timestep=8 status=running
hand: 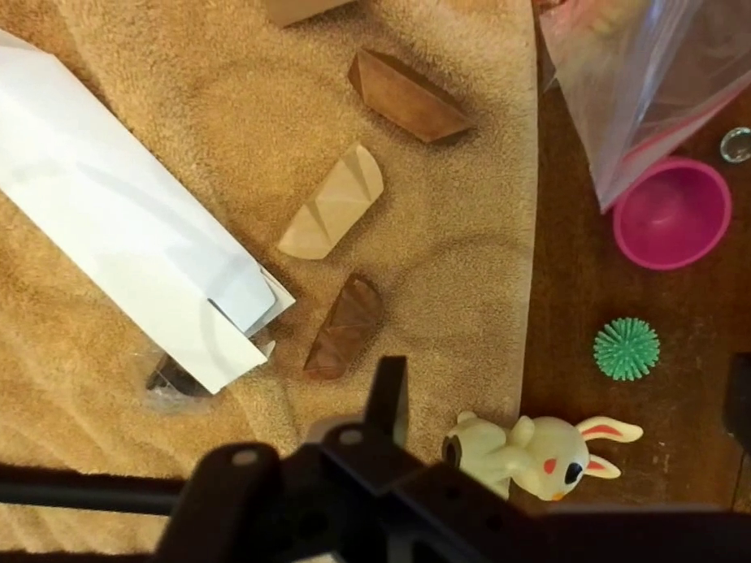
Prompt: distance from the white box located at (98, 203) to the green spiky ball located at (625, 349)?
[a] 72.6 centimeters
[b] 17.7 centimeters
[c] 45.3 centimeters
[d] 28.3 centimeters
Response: [d]

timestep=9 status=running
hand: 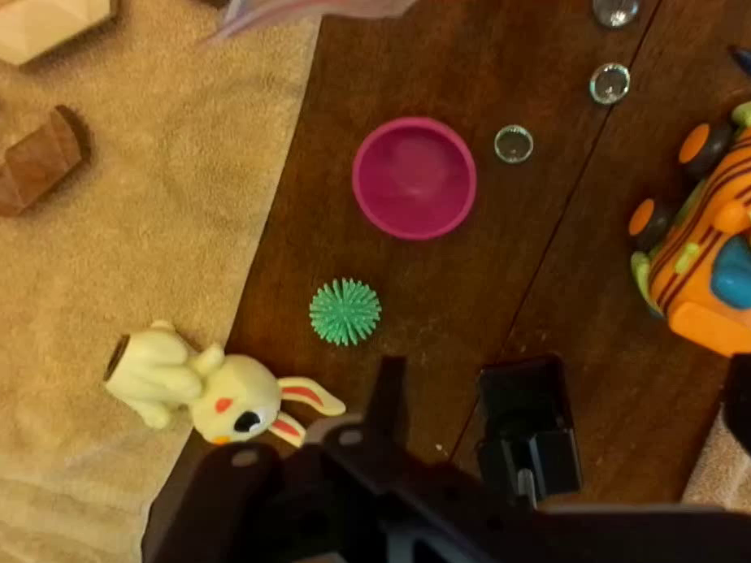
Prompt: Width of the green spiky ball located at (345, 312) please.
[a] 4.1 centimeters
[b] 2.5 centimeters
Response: [a]

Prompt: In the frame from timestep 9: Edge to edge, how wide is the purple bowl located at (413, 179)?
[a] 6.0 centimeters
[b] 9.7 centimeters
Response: [a]

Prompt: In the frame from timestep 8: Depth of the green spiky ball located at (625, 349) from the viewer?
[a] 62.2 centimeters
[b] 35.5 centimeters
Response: [b]

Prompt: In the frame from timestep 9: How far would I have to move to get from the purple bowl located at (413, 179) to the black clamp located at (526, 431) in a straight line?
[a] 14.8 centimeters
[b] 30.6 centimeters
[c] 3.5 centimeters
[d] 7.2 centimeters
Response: [a]

